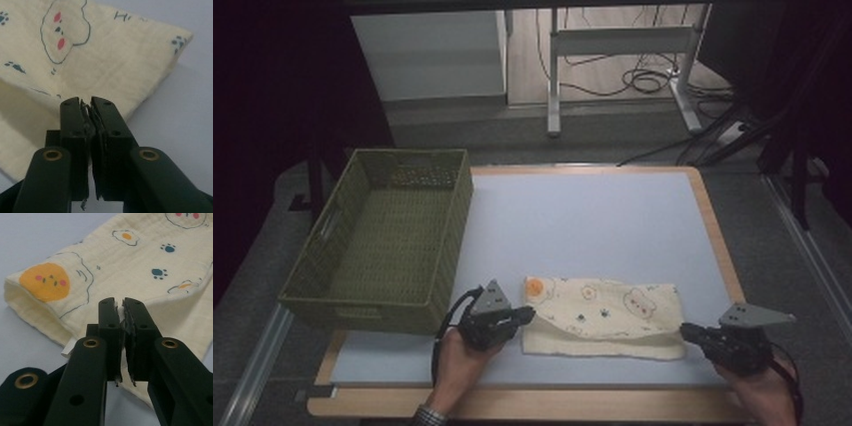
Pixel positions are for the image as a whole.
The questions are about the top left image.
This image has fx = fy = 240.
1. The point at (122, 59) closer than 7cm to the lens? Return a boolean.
False
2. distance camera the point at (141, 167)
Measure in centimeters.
The camera is 6.8cm from the point at (141, 167).
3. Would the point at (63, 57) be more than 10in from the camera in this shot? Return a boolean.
False
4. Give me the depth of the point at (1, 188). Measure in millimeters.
Estimated at 121mm.
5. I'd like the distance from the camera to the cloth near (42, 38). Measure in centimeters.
About 19.2cm from the camera.
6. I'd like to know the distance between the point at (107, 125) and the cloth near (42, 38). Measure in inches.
approx 5.4in
